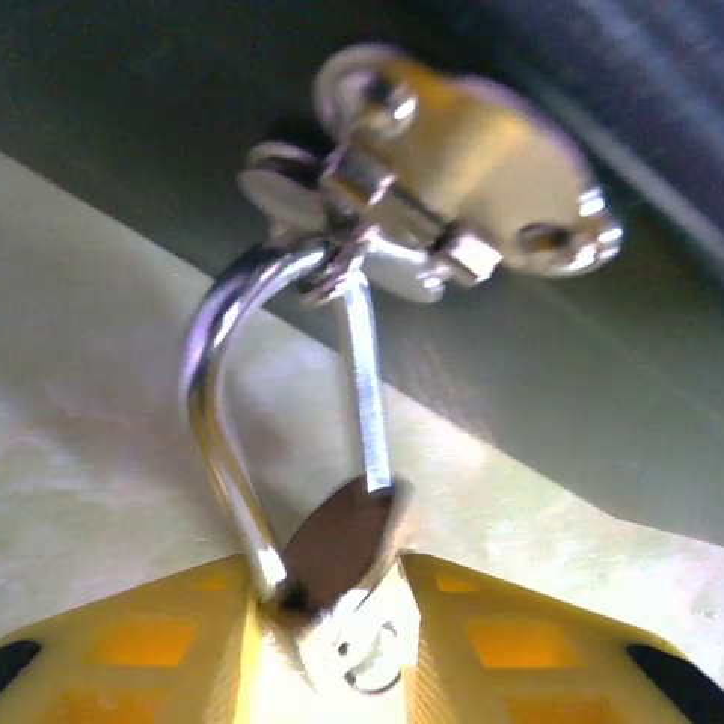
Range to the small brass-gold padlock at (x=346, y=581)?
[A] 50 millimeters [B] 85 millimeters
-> [B]
